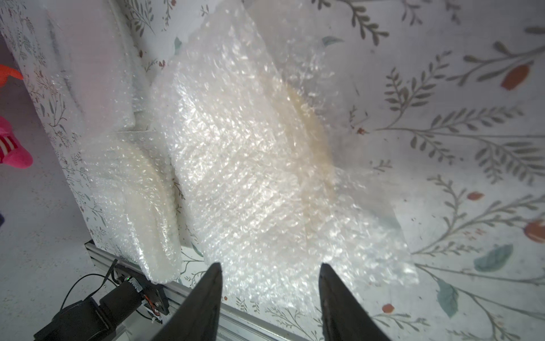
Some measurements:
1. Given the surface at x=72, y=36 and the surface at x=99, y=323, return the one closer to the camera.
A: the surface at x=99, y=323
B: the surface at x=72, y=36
B
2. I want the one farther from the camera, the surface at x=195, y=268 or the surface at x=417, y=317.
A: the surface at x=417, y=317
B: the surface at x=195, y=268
B
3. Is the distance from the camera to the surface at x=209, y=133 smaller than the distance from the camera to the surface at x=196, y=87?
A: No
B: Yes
A
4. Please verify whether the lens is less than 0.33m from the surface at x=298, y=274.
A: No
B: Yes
B
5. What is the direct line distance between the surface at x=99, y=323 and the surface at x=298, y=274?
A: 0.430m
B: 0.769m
A
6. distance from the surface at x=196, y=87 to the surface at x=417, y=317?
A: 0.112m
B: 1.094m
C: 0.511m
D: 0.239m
D
